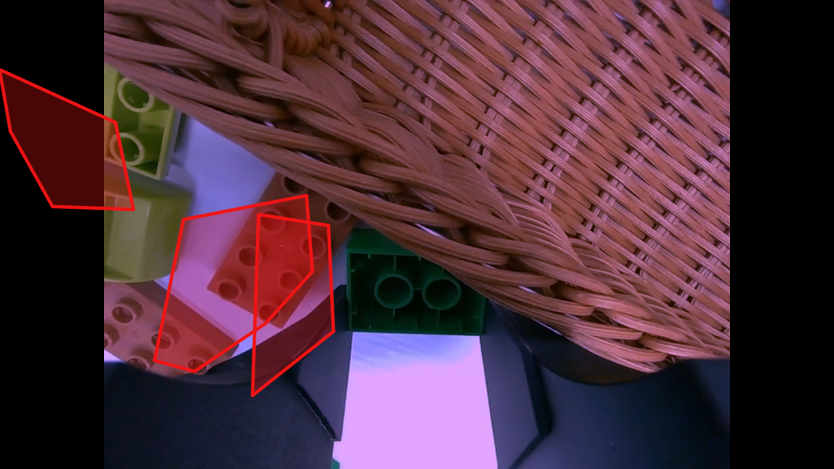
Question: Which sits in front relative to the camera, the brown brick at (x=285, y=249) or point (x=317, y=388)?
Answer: point (x=317, y=388)

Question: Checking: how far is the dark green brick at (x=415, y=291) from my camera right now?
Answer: 13.7cm

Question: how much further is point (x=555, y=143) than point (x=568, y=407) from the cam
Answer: 7.1cm

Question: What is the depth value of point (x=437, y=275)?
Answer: 12.3cm

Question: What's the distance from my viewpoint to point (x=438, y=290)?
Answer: 13.1cm

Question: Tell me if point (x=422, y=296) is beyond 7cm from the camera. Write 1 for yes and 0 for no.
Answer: 1

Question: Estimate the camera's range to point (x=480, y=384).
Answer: 17.0cm

